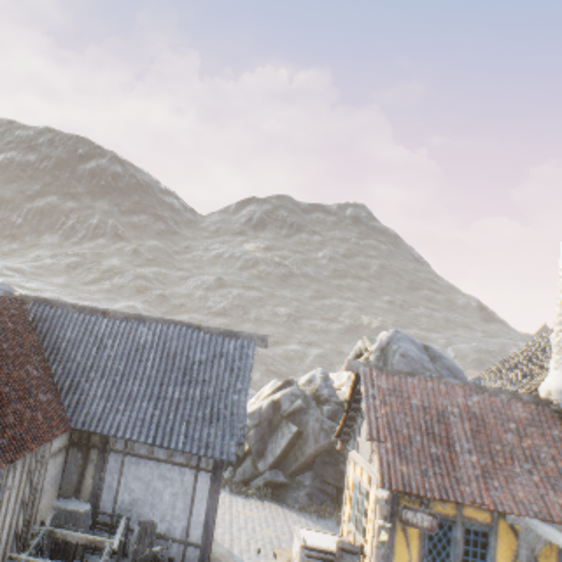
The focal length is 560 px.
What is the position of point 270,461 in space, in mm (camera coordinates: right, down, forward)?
(-722, 7252, 24432)

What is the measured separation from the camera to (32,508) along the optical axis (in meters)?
12.5

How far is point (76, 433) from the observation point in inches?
593

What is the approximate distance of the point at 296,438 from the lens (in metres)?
25.0

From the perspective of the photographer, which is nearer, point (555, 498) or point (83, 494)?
point (83, 494)

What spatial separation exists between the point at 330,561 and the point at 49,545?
24.8 ft

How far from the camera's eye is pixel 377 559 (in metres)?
15.8

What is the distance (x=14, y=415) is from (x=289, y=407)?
15.8 metres

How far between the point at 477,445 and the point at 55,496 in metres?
11.5

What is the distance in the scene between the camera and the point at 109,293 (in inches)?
2895

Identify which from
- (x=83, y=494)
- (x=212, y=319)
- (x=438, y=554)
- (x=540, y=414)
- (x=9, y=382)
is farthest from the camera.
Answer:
(x=212, y=319)

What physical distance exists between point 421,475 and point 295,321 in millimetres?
64942

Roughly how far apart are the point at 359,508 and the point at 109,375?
8.25 m

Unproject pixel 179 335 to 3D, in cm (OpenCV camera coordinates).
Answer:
(-316, 160, 1685)

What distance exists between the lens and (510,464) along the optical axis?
17.2 m

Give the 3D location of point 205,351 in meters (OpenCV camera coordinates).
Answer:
(-2.34, 2.01, 16.66)

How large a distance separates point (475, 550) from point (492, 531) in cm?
65

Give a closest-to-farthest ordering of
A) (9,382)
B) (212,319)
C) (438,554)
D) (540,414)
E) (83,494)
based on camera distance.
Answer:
(9,382) < (83,494) < (438,554) < (540,414) < (212,319)

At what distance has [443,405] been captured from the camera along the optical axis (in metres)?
18.0

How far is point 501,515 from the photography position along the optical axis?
16365 millimetres

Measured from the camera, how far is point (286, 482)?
953 inches

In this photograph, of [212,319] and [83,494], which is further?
[212,319]

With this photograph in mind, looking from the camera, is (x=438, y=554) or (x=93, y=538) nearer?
(x=93, y=538)
